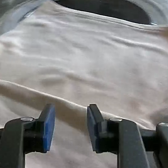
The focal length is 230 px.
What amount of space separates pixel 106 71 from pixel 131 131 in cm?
18.5

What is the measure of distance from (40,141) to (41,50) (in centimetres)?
23.7

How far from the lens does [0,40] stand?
32.4 cm

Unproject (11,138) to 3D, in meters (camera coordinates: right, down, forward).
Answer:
(-0.026, 0.021, 0.079)

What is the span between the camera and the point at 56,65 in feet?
0.929

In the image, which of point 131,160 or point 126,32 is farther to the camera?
point 126,32

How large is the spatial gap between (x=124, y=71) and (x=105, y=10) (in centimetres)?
18.1

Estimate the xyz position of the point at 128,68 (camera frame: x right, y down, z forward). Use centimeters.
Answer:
(5.4, -1.8, 27.2)

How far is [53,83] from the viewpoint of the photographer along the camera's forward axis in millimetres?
260

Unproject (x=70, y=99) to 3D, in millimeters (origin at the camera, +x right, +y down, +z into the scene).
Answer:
(-14, 16, 241)

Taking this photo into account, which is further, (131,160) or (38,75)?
(38,75)

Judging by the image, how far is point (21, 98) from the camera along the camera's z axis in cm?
22.9

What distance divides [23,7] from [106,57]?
241mm

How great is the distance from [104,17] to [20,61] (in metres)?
0.172

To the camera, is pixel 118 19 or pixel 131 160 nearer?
pixel 131 160

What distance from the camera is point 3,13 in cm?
41.9

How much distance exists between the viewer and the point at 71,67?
28.1 centimetres

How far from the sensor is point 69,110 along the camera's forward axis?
217mm

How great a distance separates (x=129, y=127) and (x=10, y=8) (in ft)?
1.378

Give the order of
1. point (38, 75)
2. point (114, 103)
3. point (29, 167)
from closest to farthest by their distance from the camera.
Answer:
point (29, 167)
point (114, 103)
point (38, 75)

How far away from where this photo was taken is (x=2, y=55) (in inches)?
11.95

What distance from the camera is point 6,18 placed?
0.401 m

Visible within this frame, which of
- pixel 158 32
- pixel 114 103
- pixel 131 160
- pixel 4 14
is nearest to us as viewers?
pixel 131 160
